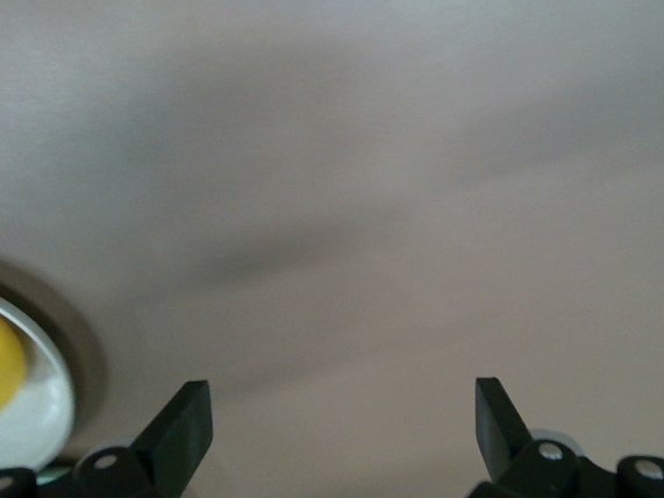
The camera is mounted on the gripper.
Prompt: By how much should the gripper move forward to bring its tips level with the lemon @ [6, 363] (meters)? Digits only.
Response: 0.137

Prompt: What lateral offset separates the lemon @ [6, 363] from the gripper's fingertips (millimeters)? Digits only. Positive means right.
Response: -239

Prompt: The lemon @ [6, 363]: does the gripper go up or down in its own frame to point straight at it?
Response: down

